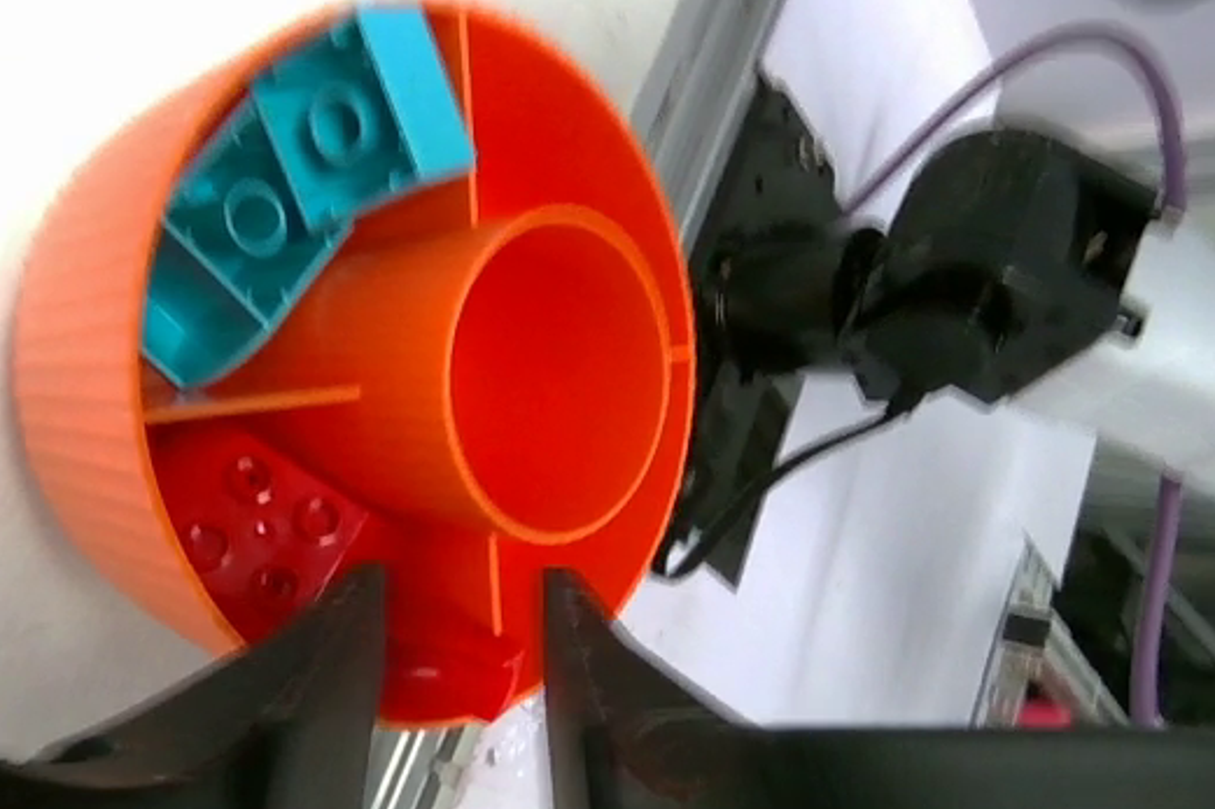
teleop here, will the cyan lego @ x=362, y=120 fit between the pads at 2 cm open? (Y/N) N
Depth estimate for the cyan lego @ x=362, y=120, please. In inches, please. 6.6
